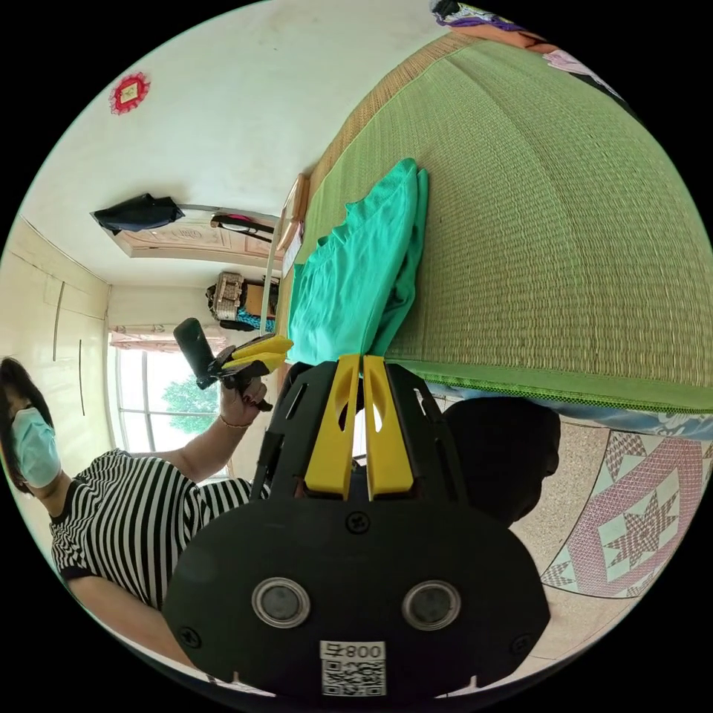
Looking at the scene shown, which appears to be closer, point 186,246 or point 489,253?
point 489,253

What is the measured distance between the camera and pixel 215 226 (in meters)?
1.231

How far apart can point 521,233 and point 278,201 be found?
1.608m

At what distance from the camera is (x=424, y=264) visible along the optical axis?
0.268 m

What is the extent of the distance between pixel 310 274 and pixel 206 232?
1.717 m

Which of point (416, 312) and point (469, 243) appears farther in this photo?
point (416, 312)

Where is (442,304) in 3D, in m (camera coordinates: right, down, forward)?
(0.102, -0.069, 0.240)

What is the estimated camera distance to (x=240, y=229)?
1314mm

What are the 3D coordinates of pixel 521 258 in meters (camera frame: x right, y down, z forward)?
(0.158, -0.100, 0.153)

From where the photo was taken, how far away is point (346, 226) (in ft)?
1.550

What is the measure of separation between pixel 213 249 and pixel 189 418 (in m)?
2.874

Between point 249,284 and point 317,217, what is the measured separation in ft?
7.617

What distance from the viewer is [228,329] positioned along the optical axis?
9.803ft

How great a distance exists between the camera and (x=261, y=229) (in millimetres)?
1361

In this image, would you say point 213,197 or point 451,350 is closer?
point 451,350

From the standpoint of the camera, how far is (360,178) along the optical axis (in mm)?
454

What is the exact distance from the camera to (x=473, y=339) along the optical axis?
0.199 meters

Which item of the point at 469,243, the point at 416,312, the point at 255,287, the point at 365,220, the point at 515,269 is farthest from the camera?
the point at 255,287

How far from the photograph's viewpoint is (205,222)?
124.9 cm

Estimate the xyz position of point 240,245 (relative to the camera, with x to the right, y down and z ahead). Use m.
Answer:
(-1.283, -1.239, 1.835)

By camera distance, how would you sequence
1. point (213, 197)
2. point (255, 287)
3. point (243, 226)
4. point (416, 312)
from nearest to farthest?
point (416, 312) → point (213, 197) → point (243, 226) → point (255, 287)

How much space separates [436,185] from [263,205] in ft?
4.988

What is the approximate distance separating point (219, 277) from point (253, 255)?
61.5 centimetres
